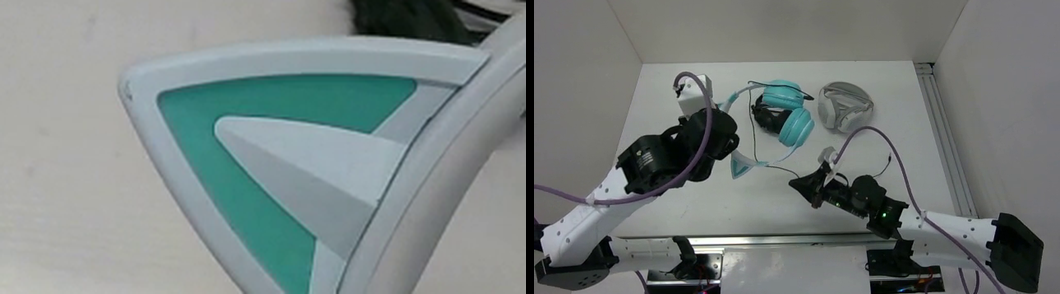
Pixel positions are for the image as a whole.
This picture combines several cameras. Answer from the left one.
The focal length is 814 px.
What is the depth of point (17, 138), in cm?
48.6
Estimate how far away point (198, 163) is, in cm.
11.8
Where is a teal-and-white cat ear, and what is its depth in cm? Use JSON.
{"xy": [277, 157], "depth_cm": 11.8}
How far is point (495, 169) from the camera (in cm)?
54.3
